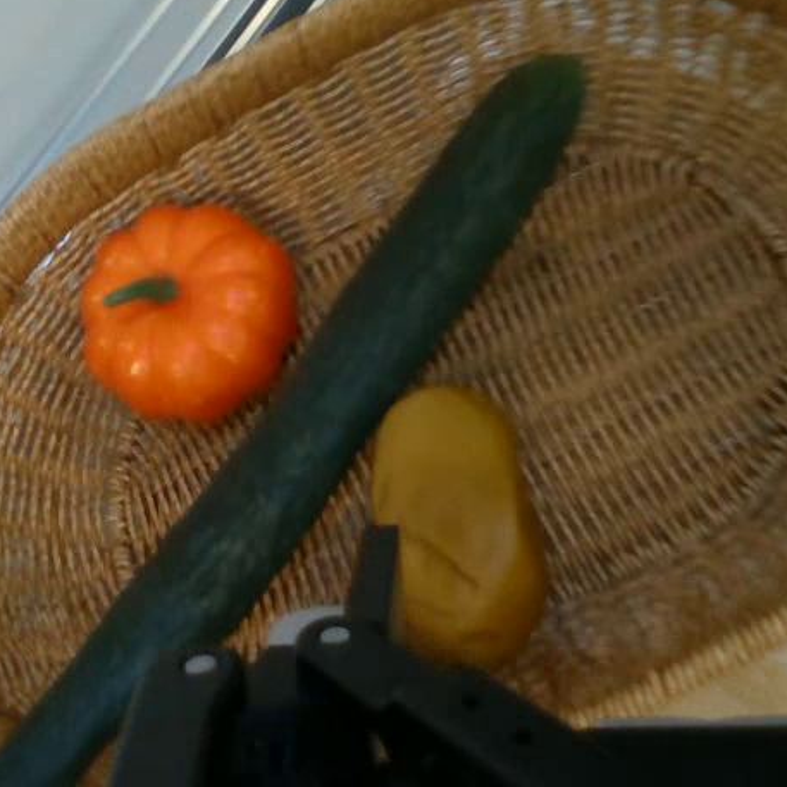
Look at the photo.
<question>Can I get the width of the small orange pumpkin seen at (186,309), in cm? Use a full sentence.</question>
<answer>To fit around the small orange pumpkin seen at (186,309), the fingers should spread 7.7 cm.</answer>
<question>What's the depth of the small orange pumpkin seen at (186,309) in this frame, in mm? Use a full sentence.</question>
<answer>The small orange pumpkin seen at (186,309) sits 372 mm from the camera.</answer>
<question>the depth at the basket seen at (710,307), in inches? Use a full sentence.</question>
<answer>The depth of the basket seen at (710,307) is 14.8 in.</answer>
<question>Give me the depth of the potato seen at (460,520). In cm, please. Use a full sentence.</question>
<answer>The potato seen at (460,520) lies at roughly 31.4 cm from the camera.</answer>
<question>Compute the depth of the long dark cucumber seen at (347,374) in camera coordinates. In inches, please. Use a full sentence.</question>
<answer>Seen from the camera, the long dark cucumber seen at (347,374) lies at a depth of 13.7 in.</answer>
